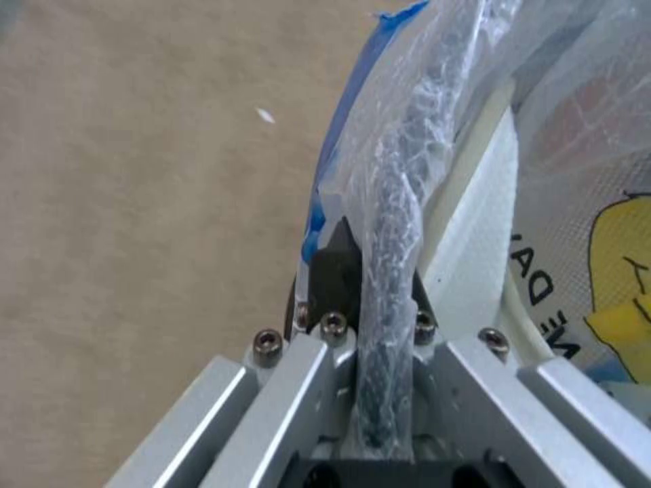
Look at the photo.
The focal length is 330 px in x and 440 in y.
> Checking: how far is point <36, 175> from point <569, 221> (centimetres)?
62.6 cm
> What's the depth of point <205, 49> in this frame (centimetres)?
57.8 cm
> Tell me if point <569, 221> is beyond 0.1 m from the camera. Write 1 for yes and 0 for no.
1
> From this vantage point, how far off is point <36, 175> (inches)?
18.3 in
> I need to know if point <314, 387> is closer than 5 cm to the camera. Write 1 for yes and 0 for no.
0
